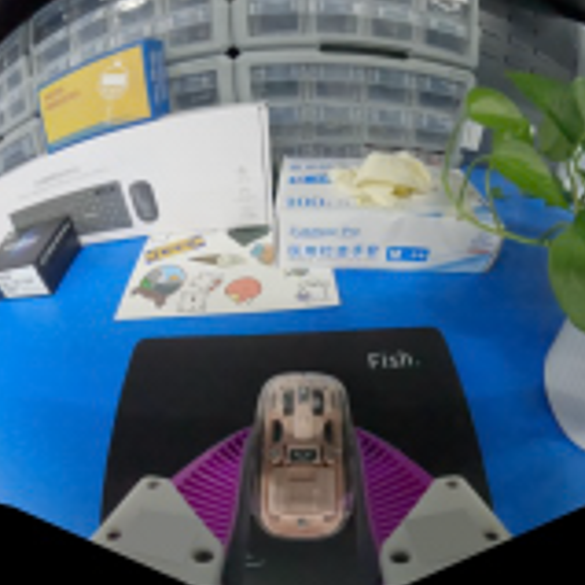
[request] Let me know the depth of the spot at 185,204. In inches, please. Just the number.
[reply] 13.3
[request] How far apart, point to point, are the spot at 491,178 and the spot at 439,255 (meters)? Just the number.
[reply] 0.349
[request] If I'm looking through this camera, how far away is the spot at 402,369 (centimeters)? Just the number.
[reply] 22.5
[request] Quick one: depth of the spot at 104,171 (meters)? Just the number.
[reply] 0.298
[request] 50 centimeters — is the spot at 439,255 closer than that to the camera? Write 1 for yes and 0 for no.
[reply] 1
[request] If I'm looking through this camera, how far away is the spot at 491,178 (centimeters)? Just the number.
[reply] 48.7
